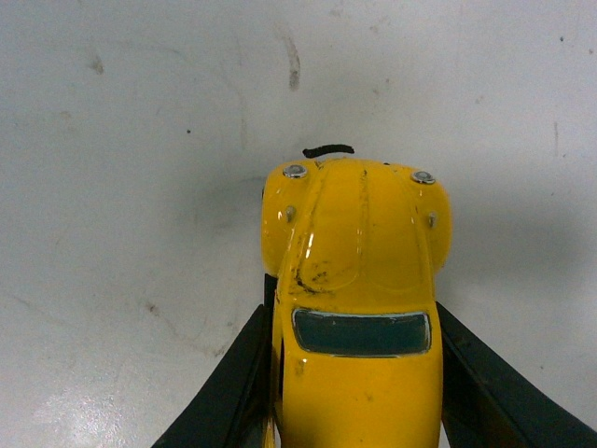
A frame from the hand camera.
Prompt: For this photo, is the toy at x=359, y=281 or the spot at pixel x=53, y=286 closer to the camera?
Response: The toy at x=359, y=281 is closest.

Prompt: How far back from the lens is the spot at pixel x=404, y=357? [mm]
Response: The depth is 71 mm.

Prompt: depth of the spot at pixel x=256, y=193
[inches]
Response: The camera is 4.1 in from the spot at pixel x=256, y=193.

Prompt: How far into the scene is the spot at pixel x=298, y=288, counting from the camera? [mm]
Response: It's about 78 mm away.

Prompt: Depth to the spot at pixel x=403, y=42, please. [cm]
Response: Maybe 10.9 cm.

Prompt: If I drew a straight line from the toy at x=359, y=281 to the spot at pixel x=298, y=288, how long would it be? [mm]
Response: 13 mm or so.

